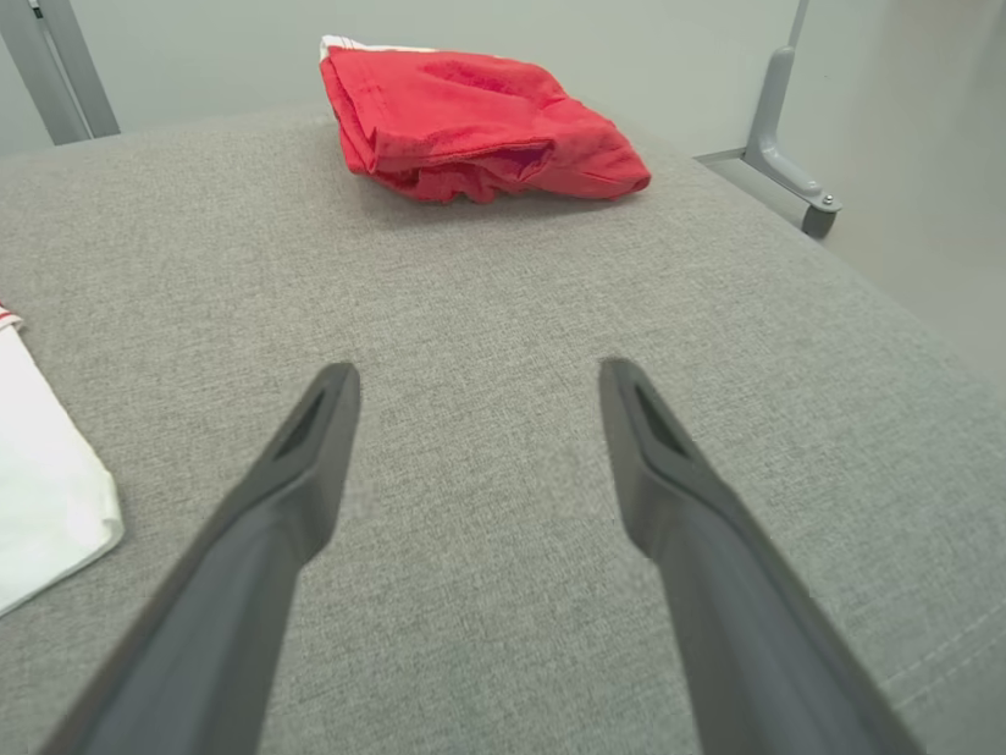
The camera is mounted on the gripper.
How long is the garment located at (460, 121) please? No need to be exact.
It measures roughly 6 in.

